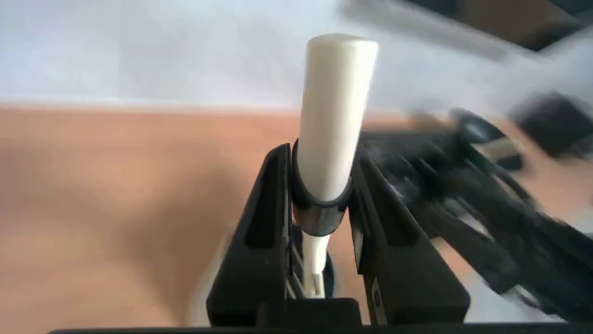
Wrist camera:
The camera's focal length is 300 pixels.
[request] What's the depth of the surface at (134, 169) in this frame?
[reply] Maybe 0.567 metres.
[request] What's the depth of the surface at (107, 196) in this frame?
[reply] Maybe 0.513 metres.
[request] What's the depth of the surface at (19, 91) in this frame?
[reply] Maybe 0.543 metres.
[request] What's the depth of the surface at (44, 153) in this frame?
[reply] Maybe 0.512 metres.
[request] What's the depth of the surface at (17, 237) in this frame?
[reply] Maybe 0.420 metres.
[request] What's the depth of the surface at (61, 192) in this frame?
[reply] Maybe 0.483 metres.
